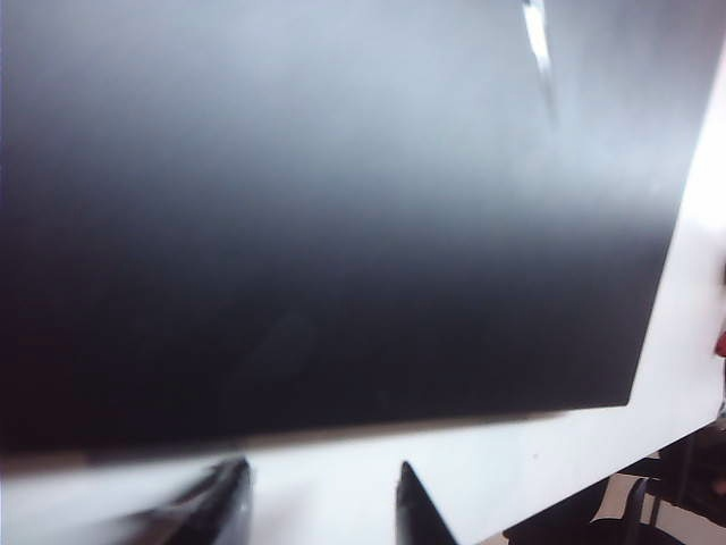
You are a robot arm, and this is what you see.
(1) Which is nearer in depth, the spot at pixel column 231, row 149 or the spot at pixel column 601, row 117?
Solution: the spot at pixel column 231, row 149
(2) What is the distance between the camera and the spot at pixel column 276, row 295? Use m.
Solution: approximately 0.078 metres
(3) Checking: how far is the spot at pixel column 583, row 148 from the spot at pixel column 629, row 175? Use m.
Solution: approximately 0.042 metres
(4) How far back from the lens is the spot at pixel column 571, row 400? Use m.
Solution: approximately 0.178 metres
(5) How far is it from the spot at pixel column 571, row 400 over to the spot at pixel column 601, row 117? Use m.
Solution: approximately 0.093 metres
